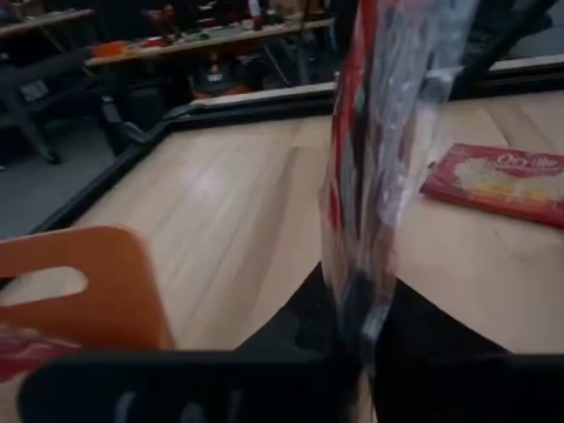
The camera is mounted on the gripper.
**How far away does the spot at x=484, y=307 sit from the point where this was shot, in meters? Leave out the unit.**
0.258

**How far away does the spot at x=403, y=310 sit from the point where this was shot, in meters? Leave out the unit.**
0.072

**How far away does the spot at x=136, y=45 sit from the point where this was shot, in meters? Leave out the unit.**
2.970

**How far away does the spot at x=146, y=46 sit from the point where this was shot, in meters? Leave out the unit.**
2.891

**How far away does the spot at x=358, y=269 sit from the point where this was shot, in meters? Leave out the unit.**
0.075

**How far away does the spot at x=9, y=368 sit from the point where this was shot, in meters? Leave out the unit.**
0.214

